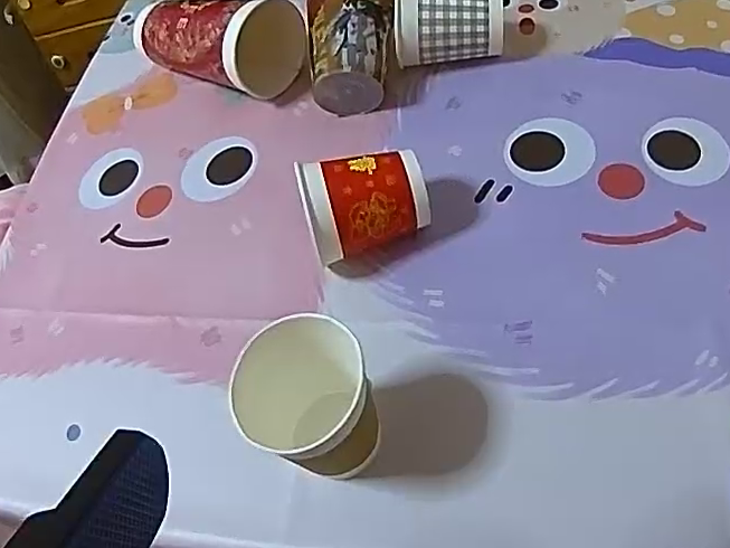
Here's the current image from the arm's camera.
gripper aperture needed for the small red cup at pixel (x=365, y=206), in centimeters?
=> Approximately 8.4 cm.
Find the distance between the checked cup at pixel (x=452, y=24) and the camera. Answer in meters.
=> Approximately 0.578 m.
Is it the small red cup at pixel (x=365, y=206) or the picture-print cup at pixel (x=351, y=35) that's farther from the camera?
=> The picture-print cup.
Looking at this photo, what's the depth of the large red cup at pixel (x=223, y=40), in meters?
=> Approximately 0.570 m.
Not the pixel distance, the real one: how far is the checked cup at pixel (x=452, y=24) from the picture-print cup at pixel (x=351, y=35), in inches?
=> Approximately 3.5 in.
